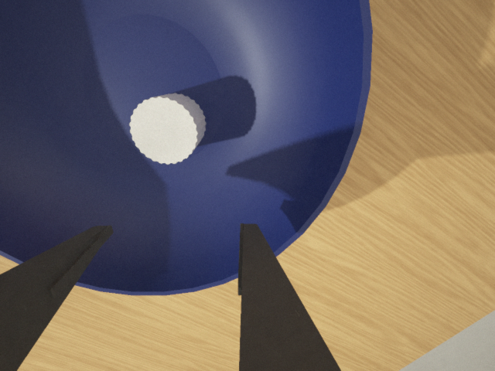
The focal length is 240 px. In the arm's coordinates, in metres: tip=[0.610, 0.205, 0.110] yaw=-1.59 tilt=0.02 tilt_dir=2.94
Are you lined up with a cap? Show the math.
Cap: pixel (168, 127)
Going straight down, the gripper lands at: (194, 189)
Error right in the picture ≈ -0.004 m
Error up in the picture ≈ 0.045 m
Picture right, in the arm's axes = (cos(yaw), sin(yaw)) = (cos(-1.59), sin(-1.59)) = (-0.019, -1.000)
Picture up, in the arm's axes = (-sin(yaw), cos(yaw)) = (1.000, -0.019)
Move = error right × picture right + error up × picture up = -0.004 × (-0.019, -1.000) + 0.045 × (1.000, -0.019) = (0.045, 0.003) m
Goal = tip + move = (0.610, 0.205) + (0.045, 0.003) = (0.655, 0.208) m
Length of the move = √(0.045² + 0.003²) = 0.045 m
Lined up (within 0.02 m)? 0.045 ≥ 0.02, so no
